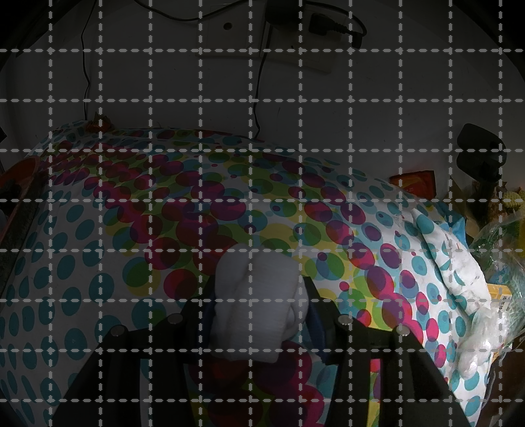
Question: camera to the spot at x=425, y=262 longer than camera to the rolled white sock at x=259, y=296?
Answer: yes

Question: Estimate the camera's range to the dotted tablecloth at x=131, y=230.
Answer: 14.8 centimeters

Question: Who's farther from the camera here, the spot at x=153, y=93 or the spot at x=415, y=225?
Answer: the spot at x=153, y=93

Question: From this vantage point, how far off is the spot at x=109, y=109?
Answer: 25.6 centimeters

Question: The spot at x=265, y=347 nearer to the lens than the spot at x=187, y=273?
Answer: yes

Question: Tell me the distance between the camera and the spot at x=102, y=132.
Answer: 26.5 centimeters

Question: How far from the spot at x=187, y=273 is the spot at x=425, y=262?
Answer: 23.5 centimeters

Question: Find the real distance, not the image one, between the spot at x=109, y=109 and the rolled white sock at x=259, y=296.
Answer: 41.8 centimeters

